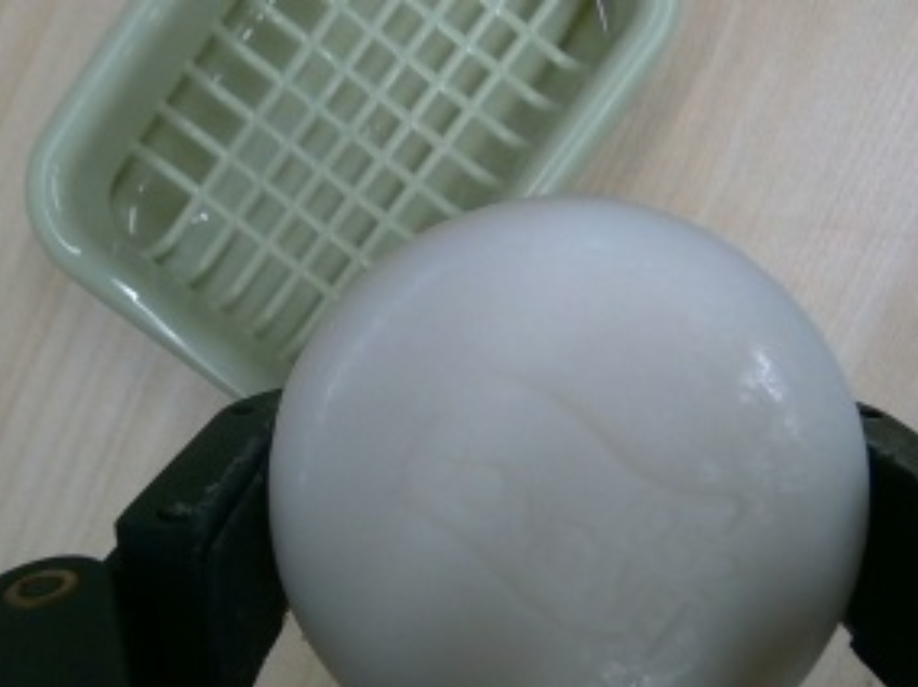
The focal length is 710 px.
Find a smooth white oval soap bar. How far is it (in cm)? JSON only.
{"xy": [566, 487], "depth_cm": 6.9}
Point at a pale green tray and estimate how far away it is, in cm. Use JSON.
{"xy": [280, 131], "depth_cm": 15.7}
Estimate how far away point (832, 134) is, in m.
0.163
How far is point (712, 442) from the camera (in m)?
0.069
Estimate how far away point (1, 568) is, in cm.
17.2
